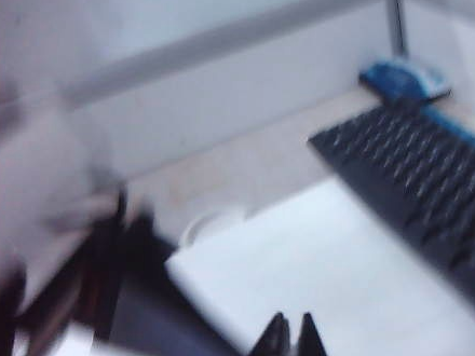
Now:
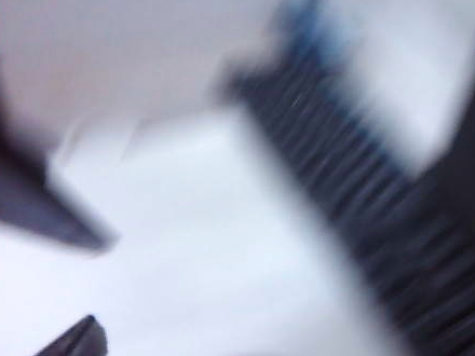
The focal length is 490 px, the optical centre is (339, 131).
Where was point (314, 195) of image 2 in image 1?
[428, 246]
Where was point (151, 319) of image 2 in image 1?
out of view
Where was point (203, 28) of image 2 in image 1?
[296, 102]
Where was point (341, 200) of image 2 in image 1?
[459, 246]
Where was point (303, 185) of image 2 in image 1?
[414, 236]
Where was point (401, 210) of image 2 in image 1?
out of view
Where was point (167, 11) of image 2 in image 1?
[260, 94]
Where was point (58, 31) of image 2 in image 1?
[169, 135]
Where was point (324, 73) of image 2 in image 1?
[417, 116]
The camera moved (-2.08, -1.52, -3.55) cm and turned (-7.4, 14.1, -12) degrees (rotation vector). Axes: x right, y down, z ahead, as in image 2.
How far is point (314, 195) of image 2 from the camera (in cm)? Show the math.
Match in image 1: (428, 246)
Lens distortion: small
With the camera's turn undone = (428, 246) rotated by (7.4, -14.1, 12) degrees = (288, 183)
Disparity in x = 288 − 314 = -26 px
Pixels from centre = 288 − 339 = -51 px
Depth = (focal length × move right − pixels from centre × move ahead) ÷ disparity = (490 × (-2.08) − (-51) × (-3.55)) ÷ (-26) = (-1019.2 − 181.05) ÷ (-26) = -1200.25 ÷ (-26) = 46.2 cm
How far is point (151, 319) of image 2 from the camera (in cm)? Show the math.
Match in image 1: out of view, so can't triangulate
Depth by eye ≈ 37.4 cm
